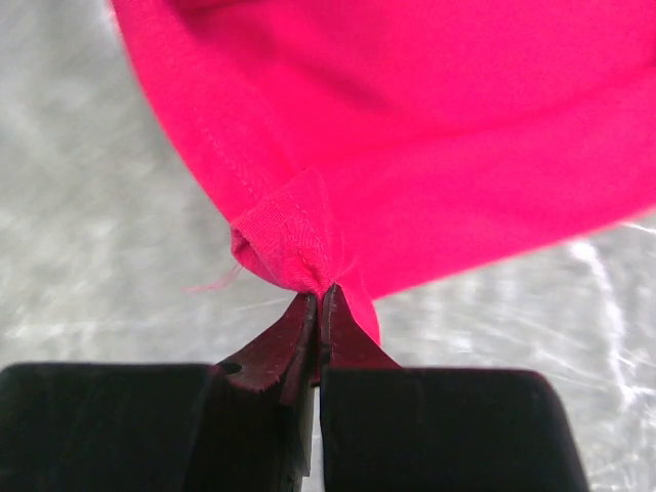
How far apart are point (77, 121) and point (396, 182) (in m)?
0.169

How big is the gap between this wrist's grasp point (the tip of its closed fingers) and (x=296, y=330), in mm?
51

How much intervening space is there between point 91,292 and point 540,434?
242mm

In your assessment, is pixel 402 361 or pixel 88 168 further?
pixel 402 361

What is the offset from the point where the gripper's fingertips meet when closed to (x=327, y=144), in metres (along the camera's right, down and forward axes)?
(0.001, -0.074, 0.074)

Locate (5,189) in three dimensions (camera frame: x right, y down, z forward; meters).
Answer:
(-0.165, -0.027, 0.199)

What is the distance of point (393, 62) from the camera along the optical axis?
21.2 centimetres

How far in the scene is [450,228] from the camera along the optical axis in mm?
248

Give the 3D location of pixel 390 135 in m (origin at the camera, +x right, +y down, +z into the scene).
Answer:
(0.030, -0.061, 0.228)

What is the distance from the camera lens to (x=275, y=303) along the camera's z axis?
242 millimetres

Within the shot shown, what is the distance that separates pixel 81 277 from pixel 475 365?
254 millimetres

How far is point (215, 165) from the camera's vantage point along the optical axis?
167 millimetres

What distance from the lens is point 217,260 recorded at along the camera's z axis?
0.228 meters

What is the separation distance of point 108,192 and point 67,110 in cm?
4.3

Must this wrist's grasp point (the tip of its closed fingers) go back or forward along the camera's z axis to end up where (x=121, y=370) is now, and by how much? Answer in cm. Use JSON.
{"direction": "back", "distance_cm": 11.5}

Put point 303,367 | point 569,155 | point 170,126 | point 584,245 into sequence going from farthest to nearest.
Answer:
point 584,245 > point 569,155 > point 170,126 > point 303,367

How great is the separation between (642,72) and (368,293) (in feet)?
0.695

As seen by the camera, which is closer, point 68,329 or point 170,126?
point 170,126

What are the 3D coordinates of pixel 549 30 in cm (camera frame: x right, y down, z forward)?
(12.0, -11.9, 22.3)

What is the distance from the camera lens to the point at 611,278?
28.5 cm

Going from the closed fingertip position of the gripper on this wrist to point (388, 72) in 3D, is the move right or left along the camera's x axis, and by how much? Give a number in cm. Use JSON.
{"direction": "right", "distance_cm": 3.3}

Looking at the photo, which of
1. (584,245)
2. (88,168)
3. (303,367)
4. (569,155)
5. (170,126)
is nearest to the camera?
(303,367)

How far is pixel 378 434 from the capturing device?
0.030m

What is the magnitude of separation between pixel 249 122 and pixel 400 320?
0.156 meters

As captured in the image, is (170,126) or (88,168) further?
(88,168)

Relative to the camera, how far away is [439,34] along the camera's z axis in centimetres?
21.2

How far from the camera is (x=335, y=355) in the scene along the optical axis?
83 mm
